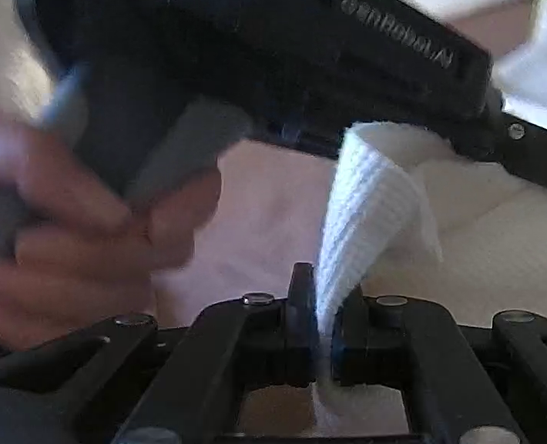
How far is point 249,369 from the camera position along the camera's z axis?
9.2 centimetres

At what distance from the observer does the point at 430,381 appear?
0.237 ft

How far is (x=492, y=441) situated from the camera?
6.0 centimetres

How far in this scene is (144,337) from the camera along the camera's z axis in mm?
87

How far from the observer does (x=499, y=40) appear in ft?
1.210

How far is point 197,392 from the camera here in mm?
73

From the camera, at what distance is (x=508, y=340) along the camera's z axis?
0.268 feet

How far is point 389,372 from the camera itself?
0.090m

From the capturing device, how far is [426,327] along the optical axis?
0.089 metres
